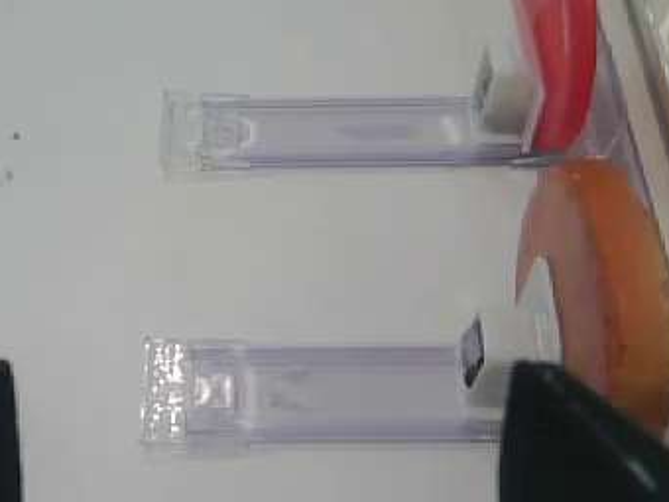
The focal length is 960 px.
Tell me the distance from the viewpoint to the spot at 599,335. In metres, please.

~0.245 metres

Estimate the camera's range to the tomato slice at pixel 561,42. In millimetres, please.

~319 millimetres

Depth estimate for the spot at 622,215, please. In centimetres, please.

~25.2 centimetres

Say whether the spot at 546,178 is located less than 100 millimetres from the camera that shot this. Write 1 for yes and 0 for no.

0

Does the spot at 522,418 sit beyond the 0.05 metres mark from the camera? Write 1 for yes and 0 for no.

1

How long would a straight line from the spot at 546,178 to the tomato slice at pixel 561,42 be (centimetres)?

~5.8 centimetres

